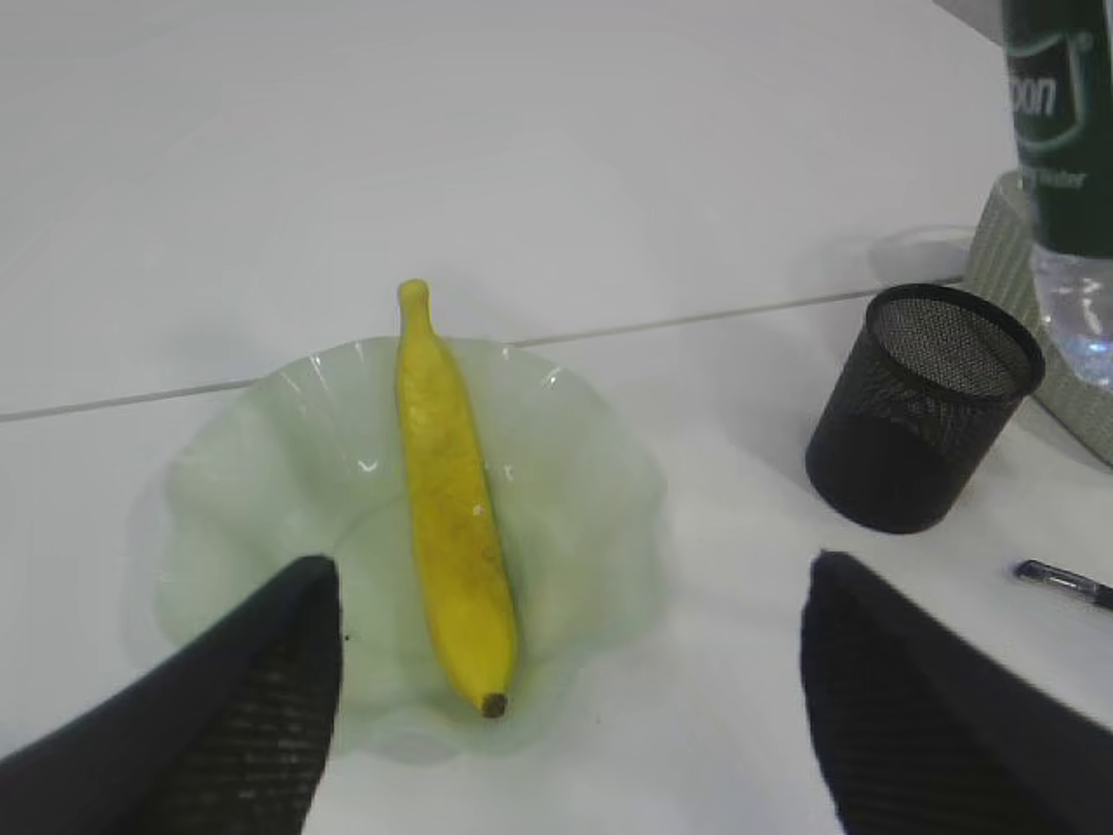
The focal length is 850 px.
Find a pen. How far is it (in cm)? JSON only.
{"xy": [1096, 592], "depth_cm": 43.2}
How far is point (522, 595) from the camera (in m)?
0.399
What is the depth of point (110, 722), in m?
0.079
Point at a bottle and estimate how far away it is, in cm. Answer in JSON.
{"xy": [1056, 42], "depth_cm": 15.7}
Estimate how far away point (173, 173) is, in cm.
62.9
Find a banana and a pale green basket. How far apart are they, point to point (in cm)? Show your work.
Banana: pixel (458, 552), depth: about 37.3 cm
Pale green basket: pixel (999, 273), depth: about 54.1 cm
Offset across the image: about 35.1 cm
Depth offset = 54.1 - 37.3 = 16.8 cm
Total distance = sqrt(offset across the image^2 + depth offset^2) = sqrt(35.1^2 + 16.8^2) = 38.9 cm
